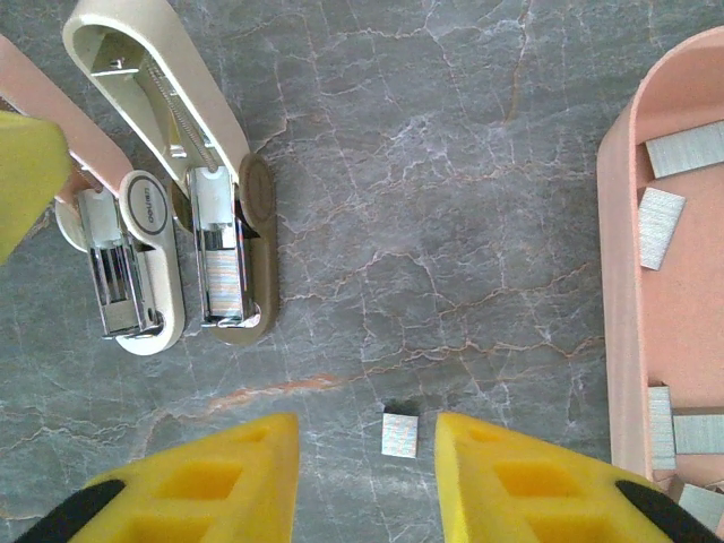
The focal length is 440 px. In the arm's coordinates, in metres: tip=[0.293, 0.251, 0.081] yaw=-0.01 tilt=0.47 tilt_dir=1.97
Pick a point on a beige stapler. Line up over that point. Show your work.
Beige stapler: pixel (232, 260)
Spot straight below the gripper: (404, 363)
Error right in the image ≈ -0.055 m
Error up in the image ≈ 0.036 m
Image right, in the arm's axes = (cos(yaw), sin(yaw)) = (cos(-0.01), sin(-0.01)) = (1.000, -0.010)
Image up, in the arm's axes = (-sin(yaw), cos(yaw)) = (0.010, 1.000)
Move = error right × image right + error up × image up = -0.055 × (1.000, -0.010) + 0.036 × (0.010, 1.000) = (-0.055, 0.037) m
New position = tip + move = (0.293, 0.251) + (-0.055, 0.037) = (0.238, 0.288) m
Length of the move = √((-0.055)² + 0.037²) = 0.066 m
Lined up before moving (within 0.02 m)? 0.066 ≥ 0.02, so no
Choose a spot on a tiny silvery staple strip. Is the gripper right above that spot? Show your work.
Tiny silvery staple strip: pixel (399, 434)
Spot straight below the gripper: (404, 363)
Error right in the image ≈ -0.001 m
Error up in the image ≈ -0.024 m
Image right, in the arm's axes = (cos(yaw), sin(yaw)) = (cos(-0.01), sin(-0.01)) = (1.000, -0.010)
Image up, in the arm's axes = (-sin(yaw), cos(yaw)) = (0.010, 1.000)
Move = error right × image right + error up × image up = -0.001 × (1.000, -0.010) + (-0.024) × (0.010, 1.000) = (-0.001, -0.024) m
New position = tip + move = (0.293, 0.251) + (-0.001, -0.024) = (0.292, 0.227) m
Length of the move = √((-0.001)² + (-0.024)²) = 0.024 m
Lined up (within 0.02 m)? 0.024 ≥ 0.02, so no
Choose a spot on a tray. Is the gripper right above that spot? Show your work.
Tray: pixel (620, 283)
Spot straight below the gripper: (404, 363)
Error right in the image ≈ 0.061 m
Error up in the image ≈ 0.031 m
Image right, in the arm's axes = (cos(yaw), sin(yaw)) = (cos(-0.01), sin(-0.01)) = (1.000, -0.010)
Image up, in the arm's axes = (-sin(yaw), cos(yaw)) = (0.010, 1.000)
Move = error right × image right + error up × image up = 0.061 × (1.000, -0.010) + 0.031 × (0.010, 1.000) = (0.061, 0.030) m
New position = tip + move = (0.293, 0.251) + (0.061, 0.030) = (0.354, 0.281) m
Length of the move = √(0.061² + 0.030²) = 0.068 m
Lined up (within 0.02 m)? 0.068 ≥ 0.02, so no
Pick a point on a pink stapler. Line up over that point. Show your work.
Pink stapler: pixel (130, 266)
Spot straight below the gripper: (404, 363)
Error right in the image ≈ -0.096 m
Error up in the image ≈ 0.035 m
Image right, in the arm's axes = (cos(yaw), sin(yaw)) = (cos(-0.01), sin(-0.01)) = (1.000, -0.010)
Image up, in the arm's axes = (-sin(yaw), cos(yaw)) = (0.010, 1.000)
Move = error right × image right + error up × image up = -0.096 × (1.000, -0.010) + 0.035 × (0.010, 1.000) = (-0.096, 0.036) m
New position = tip + move = (0.293, 0.251) + (-0.096, 0.036) = (0.197, 0.287) m
Length of the move = √((-0.096)² + 0.036²) = 0.103 m
Lined up before moving (within 0.02 m)? 0.103 ≥ 0.02, so no
